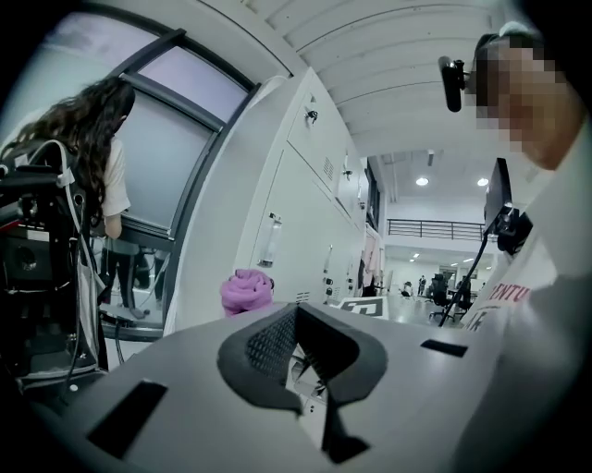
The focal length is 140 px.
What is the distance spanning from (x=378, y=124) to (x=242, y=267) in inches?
84.27

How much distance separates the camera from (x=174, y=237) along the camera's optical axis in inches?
26.09

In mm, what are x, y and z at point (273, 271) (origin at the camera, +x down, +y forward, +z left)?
(77, 293, 50)

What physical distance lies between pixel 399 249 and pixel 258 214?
7683 mm

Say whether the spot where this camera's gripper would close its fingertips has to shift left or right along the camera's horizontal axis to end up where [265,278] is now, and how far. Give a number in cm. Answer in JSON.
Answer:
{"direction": "left", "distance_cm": 4.9}

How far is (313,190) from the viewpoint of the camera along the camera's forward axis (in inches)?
15.43

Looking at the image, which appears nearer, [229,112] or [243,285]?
[243,285]

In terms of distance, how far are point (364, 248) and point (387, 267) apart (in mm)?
6395

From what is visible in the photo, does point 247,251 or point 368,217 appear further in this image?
point 368,217

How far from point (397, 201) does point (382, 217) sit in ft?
4.91

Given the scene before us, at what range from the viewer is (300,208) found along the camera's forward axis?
35.1 centimetres

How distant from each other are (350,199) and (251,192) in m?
0.55

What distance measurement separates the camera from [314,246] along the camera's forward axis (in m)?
0.42

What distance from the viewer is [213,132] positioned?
76.0 cm

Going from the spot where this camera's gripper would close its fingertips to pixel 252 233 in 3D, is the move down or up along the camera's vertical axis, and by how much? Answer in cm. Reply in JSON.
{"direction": "up", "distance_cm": 5.8}

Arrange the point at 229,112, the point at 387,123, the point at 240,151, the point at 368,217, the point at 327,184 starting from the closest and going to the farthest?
the point at 240,151 < the point at 327,184 < the point at 229,112 < the point at 387,123 < the point at 368,217

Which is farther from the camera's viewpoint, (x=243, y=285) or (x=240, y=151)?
(x=240, y=151)

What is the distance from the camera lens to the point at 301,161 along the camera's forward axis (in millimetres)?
341

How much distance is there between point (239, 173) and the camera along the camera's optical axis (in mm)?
320

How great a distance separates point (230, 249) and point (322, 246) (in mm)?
303

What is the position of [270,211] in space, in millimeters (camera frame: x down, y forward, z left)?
(-50, 275, 52)

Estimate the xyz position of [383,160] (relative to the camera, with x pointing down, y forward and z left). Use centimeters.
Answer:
(-274.2, 422.5, -314.7)

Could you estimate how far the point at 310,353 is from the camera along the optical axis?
8.4cm

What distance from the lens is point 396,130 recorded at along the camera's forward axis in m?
1.25

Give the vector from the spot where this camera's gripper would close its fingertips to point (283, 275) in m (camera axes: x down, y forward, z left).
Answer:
(0.041, 0.209, 0.038)

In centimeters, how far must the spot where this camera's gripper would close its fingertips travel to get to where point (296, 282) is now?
26.0

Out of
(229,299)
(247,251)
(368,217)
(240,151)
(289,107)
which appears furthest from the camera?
(368,217)
